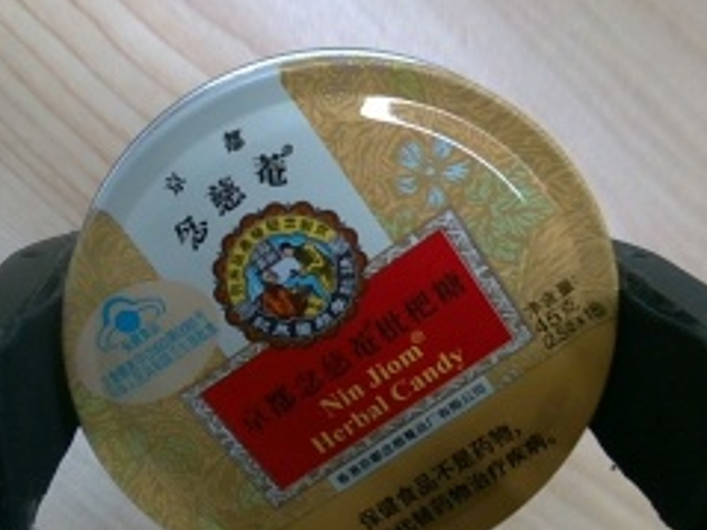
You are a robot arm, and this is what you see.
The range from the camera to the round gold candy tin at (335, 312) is 69 mm.
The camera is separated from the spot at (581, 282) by 74 mm.
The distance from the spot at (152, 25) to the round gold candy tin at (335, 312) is 122 mm.
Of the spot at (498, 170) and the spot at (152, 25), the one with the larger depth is the spot at (152, 25).
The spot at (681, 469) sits 76 mm from the camera.
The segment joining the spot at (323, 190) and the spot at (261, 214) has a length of 7 mm.
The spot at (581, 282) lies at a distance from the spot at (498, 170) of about 16 mm.
